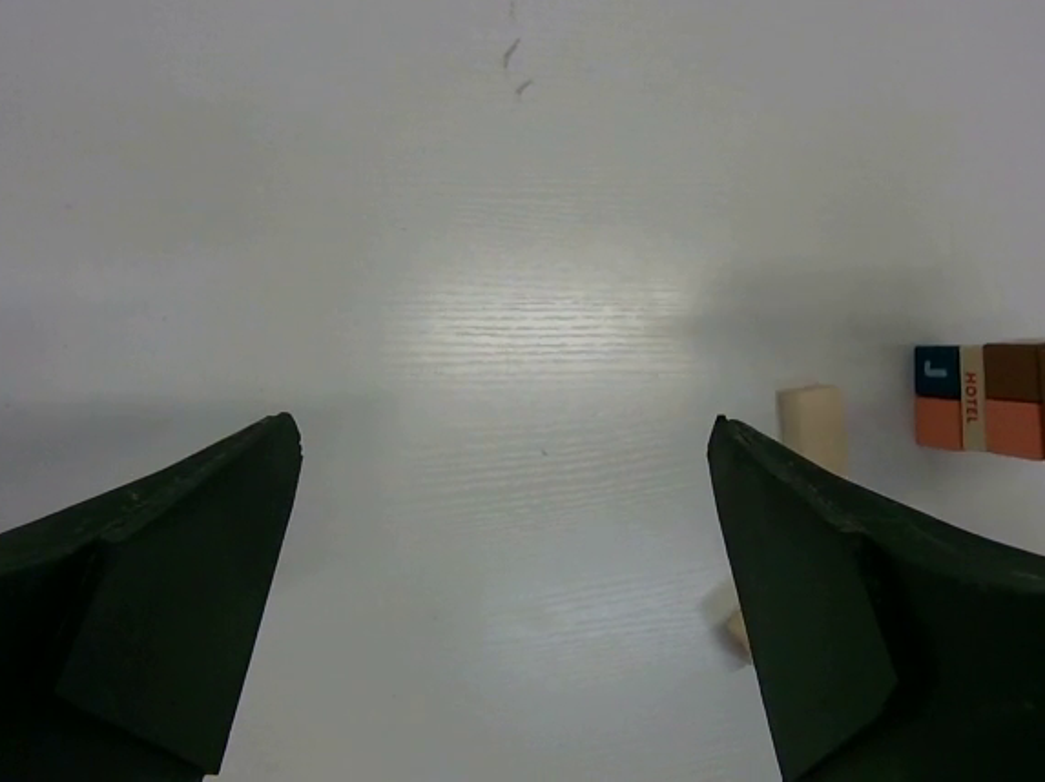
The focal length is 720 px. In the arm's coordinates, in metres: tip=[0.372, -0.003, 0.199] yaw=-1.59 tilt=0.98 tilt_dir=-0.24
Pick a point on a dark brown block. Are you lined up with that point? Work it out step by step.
Dark brown block: pixel (1011, 361)
Where the gripper would land, going straight down: (390, 416)
Error right in the picture ≈ 0.317 m
Error up in the picture ≈ 0.025 m
Picture right, in the arm's axes = (cos(yaw), sin(yaw)) = (cos(-1.59), sin(-1.59)) = (-0.019, -1.000)
Picture up, in the arm's axes = (-sin(yaw), cos(yaw)) = (1.000, -0.019)
Move = error right × picture right + error up × picture up = 0.317 × (-0.019, -1.000) + 0.025 × (1.000, -0.019) = (0.019, -0.317) m
Goal = tip + move = (0.372, -0.003) + (0.019, -0.317) = (0.391, -0.320) m
Length of the move = √(0.019² + (-0.317)²) = 0.318 m
Lined up (within 0.02 m)? 0.318 ≥ 0.02, so no
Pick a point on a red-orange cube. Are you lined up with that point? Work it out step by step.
Red-orange cube: pixel (938, 416)
Where the gripper would land, going straight down: (390, 416)
Error right in the picture ≈ 0.317 m
Error up in the picture ≈ -0.005 m
Picture right, in the arm's axes = (cos(yaw), sin(yaw)) = (cos(-1.59), sin(-1.59)) = (-0.019, -1.000)
Picture up, in the arm's axes = (-sin(yaw), cos(yaw)) = (1.000, -0.019)
Move = error right × picture right + error up × picture up = 0.317 × (-0.019, -1.000) + (-0.005) × (1.000, -0.019) = (-0.011, -0.317) m
Goal = tip + move = (0.372, -0.003) + (-0.011, -0.317) = (0.361, -0.320) m
Length of the move = √((-0.011)² + (-0.317)²) = 0.317 m
Lined up (within 0.02 m)? 0.317 ≥ 0.02, so no
